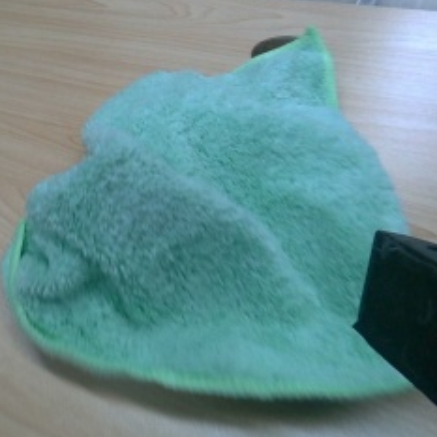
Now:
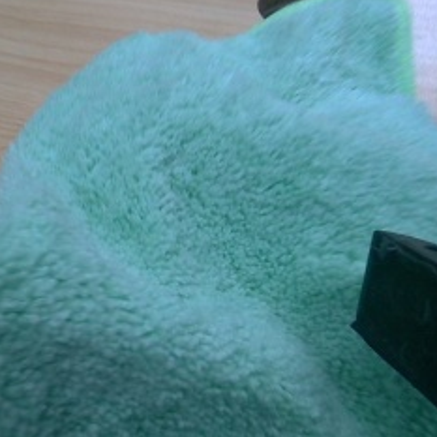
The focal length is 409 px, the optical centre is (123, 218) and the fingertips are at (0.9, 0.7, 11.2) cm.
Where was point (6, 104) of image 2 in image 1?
[75, 109]
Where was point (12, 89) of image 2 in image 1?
[79, 100]
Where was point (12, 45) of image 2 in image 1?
[77, 73]
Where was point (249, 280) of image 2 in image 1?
[235, 198]
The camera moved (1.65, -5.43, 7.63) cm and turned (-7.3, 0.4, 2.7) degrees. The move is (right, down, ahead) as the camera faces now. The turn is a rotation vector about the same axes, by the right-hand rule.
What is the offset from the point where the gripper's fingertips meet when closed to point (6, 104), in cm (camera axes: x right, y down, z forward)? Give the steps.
In image 1: (75, 109)
Lens distortion: small
With the camera's turn undone = (75, 109) rotated by (7.3, -0.4, -2.7) degrees = (63, 53)
Parallax in x = 63 − 6 = 57 px
Pixels from centre = 63 − 123 = -60 px
Depth = (focal length × move right − pixels from centre × move ahead) ÷ parallax = (409 × 1.65 − (-60) × 7.63) ÷ 57 = (674.85 − (-457.8)) ÷ 57 = 1132.65 ÷ 57 = 19.9 cm
Right of the camera = (x − centre x) × depth ÷ focal length = (6 − 123) × 19.9 ÷ 409 = -5.7 cm
Down from the camera = (y − centre y) × depth ÷ focal length = (104 − 218) × 19.9 ÷ 409 = -5.5 cm
Offset = (right, down, depth) − fingertips = (-5.7, -5.5, 19.9) − (0.9, 0.7, 11.2) = (-6.6, -6.2, 8.7) cm
Is that point where the fingertips would close? no
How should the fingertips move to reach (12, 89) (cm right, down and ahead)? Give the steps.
In image 1: (79, 100)
Lens distortion: small
With the camera's turn undone = (79, 100) rotated by (7.3, -0.4, -2.7) degrees = (67, 43)
Parallax in x = 67 − 12 = 55 px
Pixels from centre = 67 − 123 = -56 px
Depth = (focal length × move right − pixels from centre × move ahead) ÷ parallax = (409 × 1.65 − (-56) × 7.63) ÷ 55 = (674.85 − (-427.28)) ÷ 55 = 1102.13 ÷ 55 = 20.0 cm
Right of the camera = (x − centre x) × depth ÷ focal length = (12 − 123) × 20.0 ÷ 409 = -5.4 cm
Down from the camera = (y − centre y) × depth ÷ focal length = (89 − 218) × 20.0 ÷ 409 = -6.3 cm
Offset = (right, down, depth) − fingertips = (-5.4, -6.3, 20.0) − (0.9, 0.7, 11.2) = (-6.3, -7.0, 8.8) cm
Is that point where the fingertips would close? no
